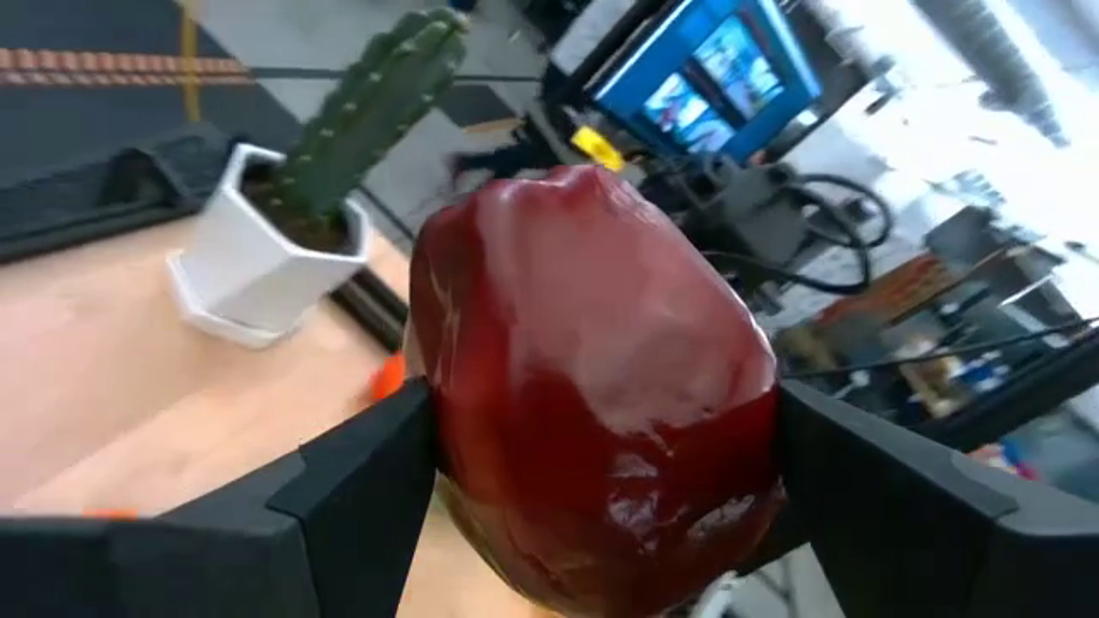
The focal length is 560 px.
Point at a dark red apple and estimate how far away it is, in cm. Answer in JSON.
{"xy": [596, 351], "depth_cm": 8.4}
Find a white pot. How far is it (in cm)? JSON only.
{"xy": [249, 280], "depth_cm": 46.7}
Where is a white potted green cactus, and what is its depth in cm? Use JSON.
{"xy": [277, 249], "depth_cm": 44.7}
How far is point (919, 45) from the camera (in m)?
4.03
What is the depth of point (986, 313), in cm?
433.4
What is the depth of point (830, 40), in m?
4.39
